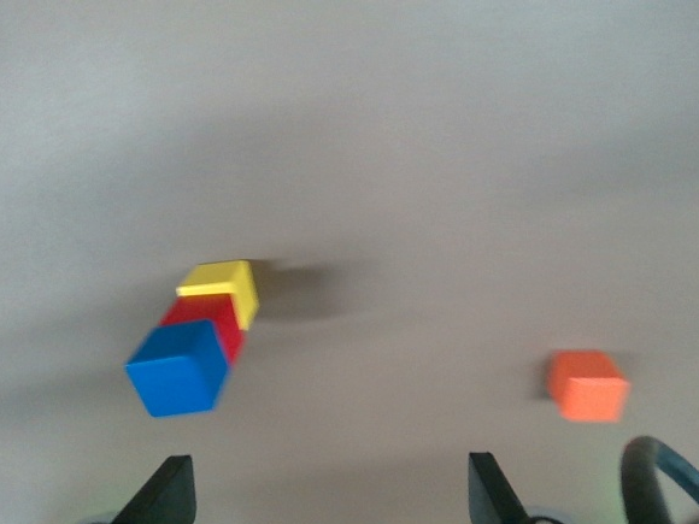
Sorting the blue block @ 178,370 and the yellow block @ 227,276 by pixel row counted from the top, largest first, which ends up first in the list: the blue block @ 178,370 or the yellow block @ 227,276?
the blue block
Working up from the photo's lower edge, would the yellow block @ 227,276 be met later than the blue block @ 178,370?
yes
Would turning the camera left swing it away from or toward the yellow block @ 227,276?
toward
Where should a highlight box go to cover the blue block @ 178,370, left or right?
left
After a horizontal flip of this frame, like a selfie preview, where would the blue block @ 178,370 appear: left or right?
right
